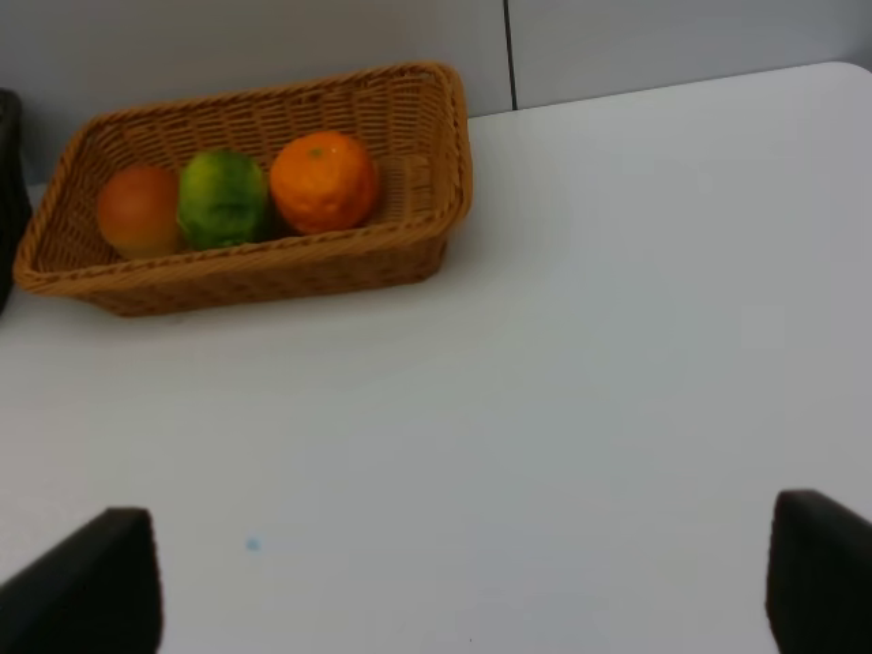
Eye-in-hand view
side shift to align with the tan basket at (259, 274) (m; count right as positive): -0.112
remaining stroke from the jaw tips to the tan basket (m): 0.390
